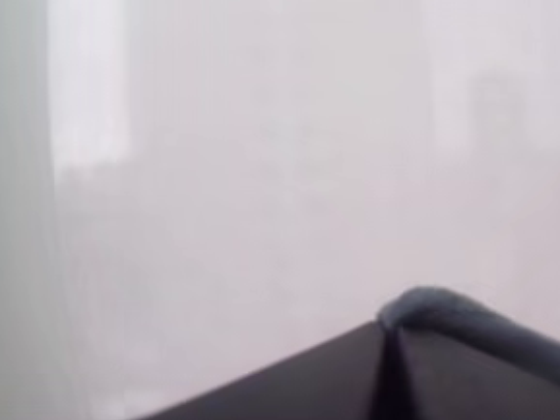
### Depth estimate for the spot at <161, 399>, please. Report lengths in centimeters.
66.2

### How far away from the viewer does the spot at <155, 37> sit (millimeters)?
656

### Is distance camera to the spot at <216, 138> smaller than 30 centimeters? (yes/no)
no

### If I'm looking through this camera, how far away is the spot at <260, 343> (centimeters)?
68.1

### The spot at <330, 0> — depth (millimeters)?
687

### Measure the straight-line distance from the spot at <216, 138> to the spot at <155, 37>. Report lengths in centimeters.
12.0

